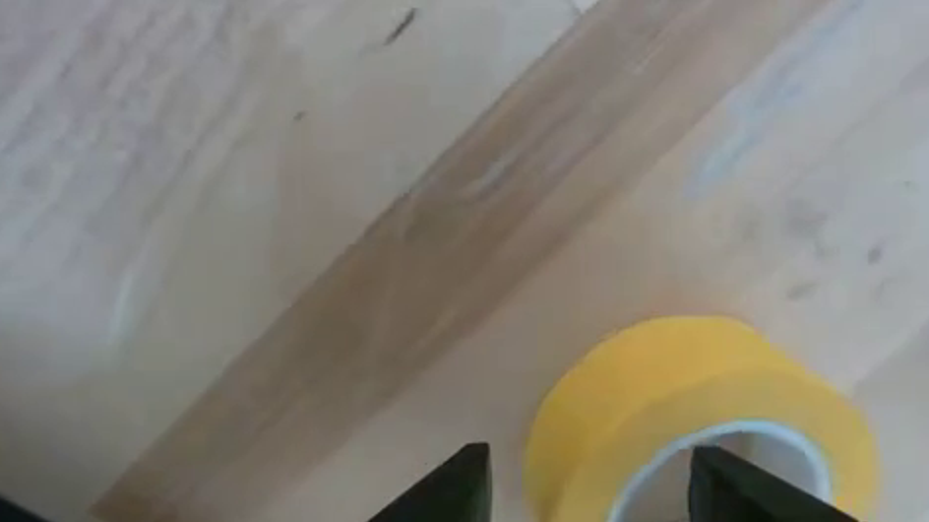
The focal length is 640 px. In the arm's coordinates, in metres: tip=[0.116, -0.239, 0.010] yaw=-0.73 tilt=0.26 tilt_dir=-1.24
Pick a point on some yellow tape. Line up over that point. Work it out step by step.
Yellow tape: at (638, 400)
Spot straight below the gripper: (585, 464)
Offset right in the image ≈ 0.009 m
Offset up in the image ≈ 0.013 m
Image right, in the arm's axes = (cos(yaw), sin(yaw)) = (cos(-0.73), sin(-0.73)) = (0.745, -0.667)
Image up, in the arm's axes = (-sin(yaw), cos(yaw)) = (0.667, 0.745)
Move = offset right × image right + offset up × image up = 0.009 × (0.745, -0.667) + 0.013 × (0.667, 0.745) = (0.015, 0.004) m
Goal = tip + move = (0.116, -0.239) + (0.015, 0.004) = (0.131, -0.235) m
Distance to move = √(0.015² + 0.004²) = 0.016 m
Lined up already (within 0.02 m)? 0.016 < 0.02, so yes
